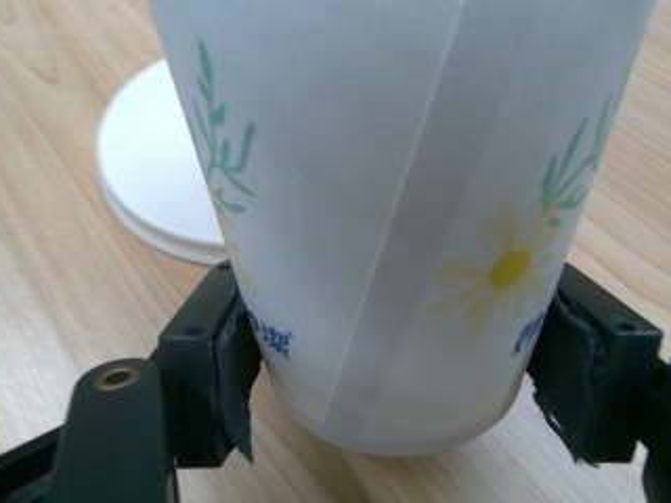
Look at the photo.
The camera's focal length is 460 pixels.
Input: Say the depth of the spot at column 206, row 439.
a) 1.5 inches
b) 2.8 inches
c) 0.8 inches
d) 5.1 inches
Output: b
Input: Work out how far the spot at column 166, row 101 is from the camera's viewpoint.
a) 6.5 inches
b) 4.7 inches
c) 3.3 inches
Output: a
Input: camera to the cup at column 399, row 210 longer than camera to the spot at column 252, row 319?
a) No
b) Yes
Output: a
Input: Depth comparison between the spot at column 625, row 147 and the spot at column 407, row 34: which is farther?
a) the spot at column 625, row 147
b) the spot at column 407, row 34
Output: a
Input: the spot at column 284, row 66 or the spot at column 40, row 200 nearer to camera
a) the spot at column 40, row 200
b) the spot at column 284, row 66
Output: b
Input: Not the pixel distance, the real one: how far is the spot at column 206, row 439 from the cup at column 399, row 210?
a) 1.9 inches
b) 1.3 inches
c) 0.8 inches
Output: a
